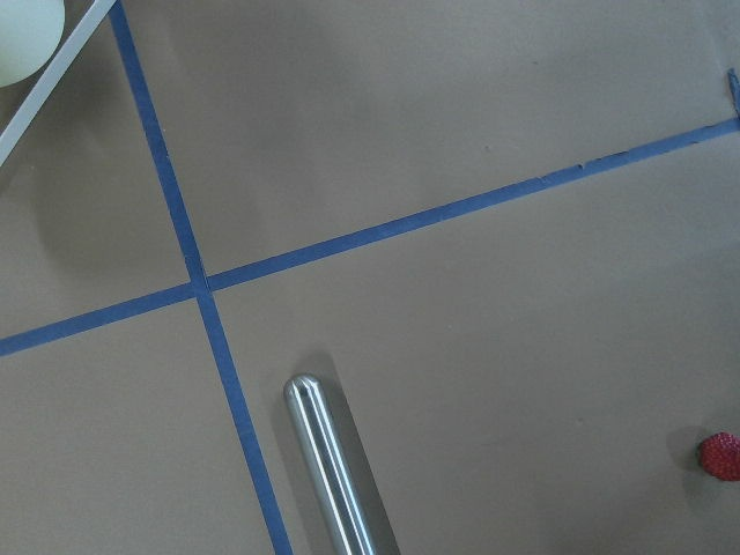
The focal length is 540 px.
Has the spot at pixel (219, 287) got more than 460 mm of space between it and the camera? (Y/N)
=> N
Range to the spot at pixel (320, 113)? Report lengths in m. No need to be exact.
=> I'd say 0.35 m.
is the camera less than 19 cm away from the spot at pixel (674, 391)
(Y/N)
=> N
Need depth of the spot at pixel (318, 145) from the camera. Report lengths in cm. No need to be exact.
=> Around 35 cm.
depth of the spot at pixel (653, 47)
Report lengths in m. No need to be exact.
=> Somewhere near 0.38 m.
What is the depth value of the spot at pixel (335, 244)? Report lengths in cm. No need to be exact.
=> Its depth is about 34 cm.
